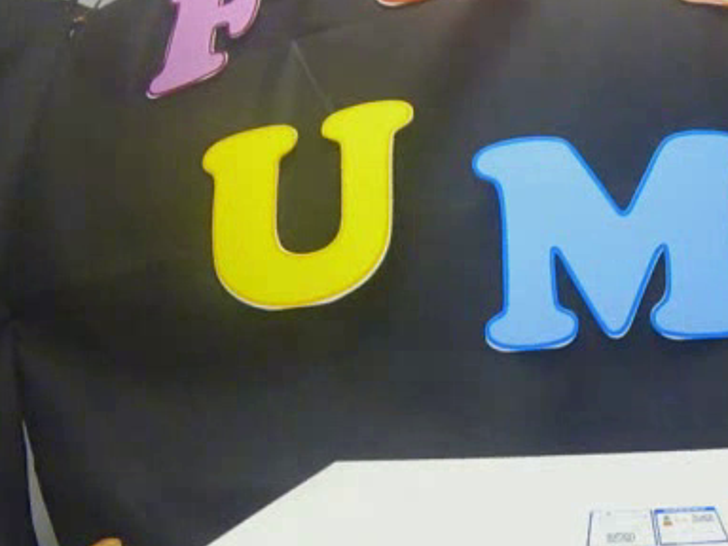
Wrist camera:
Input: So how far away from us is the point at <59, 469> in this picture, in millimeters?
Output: 968 millimeters
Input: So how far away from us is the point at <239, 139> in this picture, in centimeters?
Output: 93.5 centimeters
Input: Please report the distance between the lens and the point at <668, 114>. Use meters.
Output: 0.695 meters
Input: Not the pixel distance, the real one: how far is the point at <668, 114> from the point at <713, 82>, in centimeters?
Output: 8.4 centimeters
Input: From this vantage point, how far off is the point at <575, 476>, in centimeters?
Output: 41.4 centimeters
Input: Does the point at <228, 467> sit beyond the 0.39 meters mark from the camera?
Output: yep
